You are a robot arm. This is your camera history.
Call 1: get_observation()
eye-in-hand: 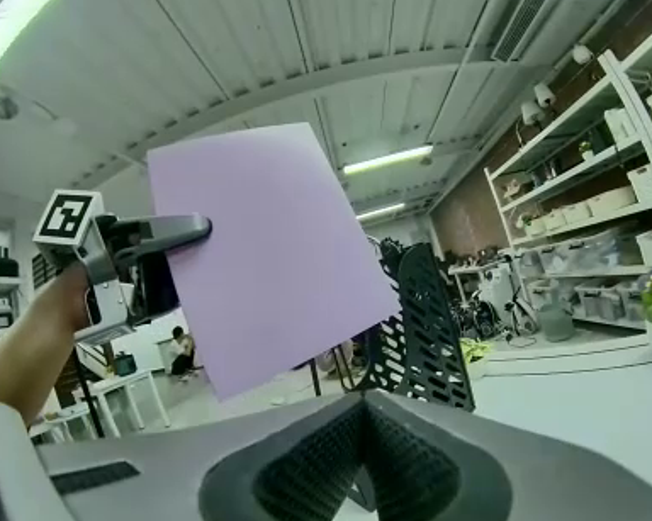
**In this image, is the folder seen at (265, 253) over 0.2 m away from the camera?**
yes

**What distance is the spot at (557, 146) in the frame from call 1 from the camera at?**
1.98 m

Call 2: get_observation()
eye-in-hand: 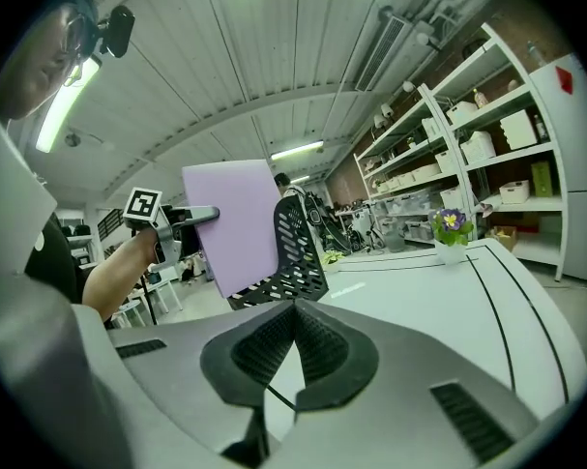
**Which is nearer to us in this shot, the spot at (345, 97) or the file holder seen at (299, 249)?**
the file holder seen at (299, 249)

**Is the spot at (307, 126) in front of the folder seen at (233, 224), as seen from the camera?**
no

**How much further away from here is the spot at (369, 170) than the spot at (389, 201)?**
0.37 m

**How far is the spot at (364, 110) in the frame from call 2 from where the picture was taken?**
2.55 m

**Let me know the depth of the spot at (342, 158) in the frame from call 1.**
3.87 m

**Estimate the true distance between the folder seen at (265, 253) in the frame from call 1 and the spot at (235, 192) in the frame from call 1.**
0.09 m

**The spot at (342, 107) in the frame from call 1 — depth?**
2.67 m

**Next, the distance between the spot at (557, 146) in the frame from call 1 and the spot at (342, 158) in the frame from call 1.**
2.95 m

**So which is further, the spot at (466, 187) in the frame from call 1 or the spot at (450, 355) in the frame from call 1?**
the spot at (466, 187) in the frame from call 1

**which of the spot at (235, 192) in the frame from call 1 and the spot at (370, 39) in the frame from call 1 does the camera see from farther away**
the spot at (370, 39) in the frame from call 1

